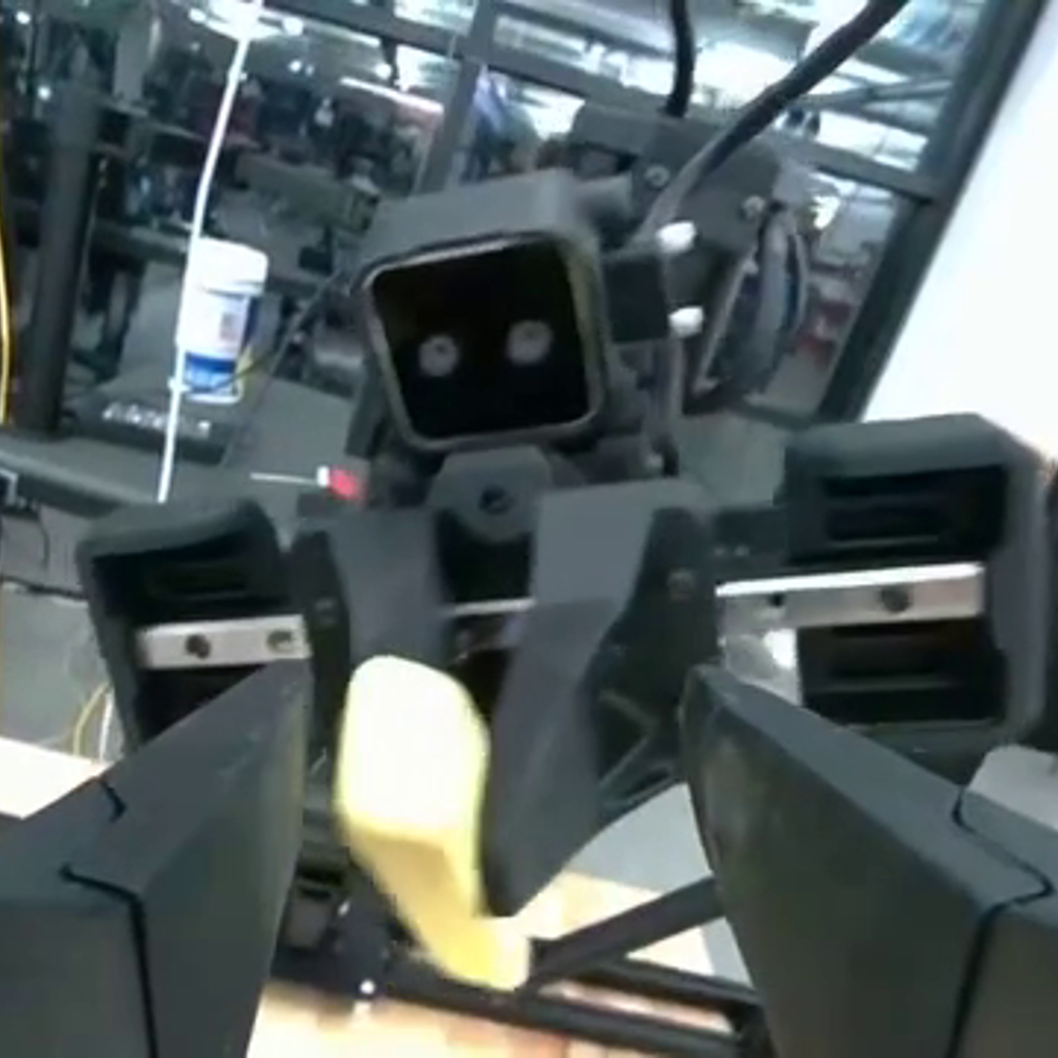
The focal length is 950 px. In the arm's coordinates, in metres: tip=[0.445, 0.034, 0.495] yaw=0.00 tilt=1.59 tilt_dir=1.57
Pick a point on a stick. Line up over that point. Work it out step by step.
Stick: at (412, 809)
Where the gripper would land: (446, 838)
Error right in the picture ≈ -0.005 m
Error up in the picture ≈ 0.002 m
Picture right, in the arm's axes = (cos(yaw), sin(yaw)) = (cos(0.00), sin(0.00)) = (1.000, 0.000)
Picture up, in the arm's axes = (-sin(yaw), cos(yaw)) = (0.000, 1.000)
Move = error right * picture right + error up * picture up = -0.005 * (1.000, 0.000) + 0.002 * (0.000, 1.000) = (-0.005, 0.002) m
New position = tip + move = (0.445, 0.034) + (-0.005, 0.002) = (0.440, 0.036) m
Length of the move = sqrt((-0.005)^2 + 0.002^2) = 0.005 m
Lined up to begin with (within 0.02 m)? 0.005 < 0.02, so yes
